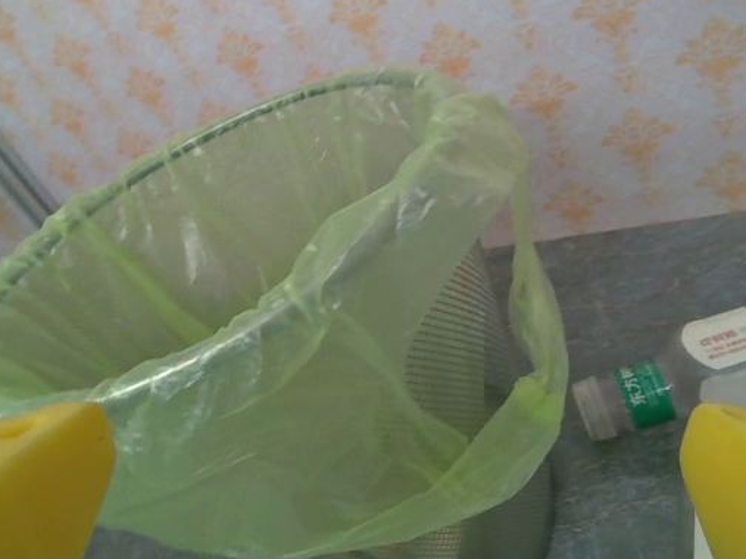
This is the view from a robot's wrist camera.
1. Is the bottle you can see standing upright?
No, it's lying down.
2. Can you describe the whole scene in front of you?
A mesh bin lined with a translucent green plastic bag stands on a grey surface, in front of a pale wall with an orange floral pattern. A clear plastic bottle with a green band near its neck lies to the right of the bin. Two yellow gripper fingertips show at the lower edges of the view.
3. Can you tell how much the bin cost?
No, I can't tell its price.
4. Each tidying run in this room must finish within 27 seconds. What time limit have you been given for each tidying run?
Each tidying run must finish within 27 seconds.
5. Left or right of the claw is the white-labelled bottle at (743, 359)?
Right, as far as I can tell.
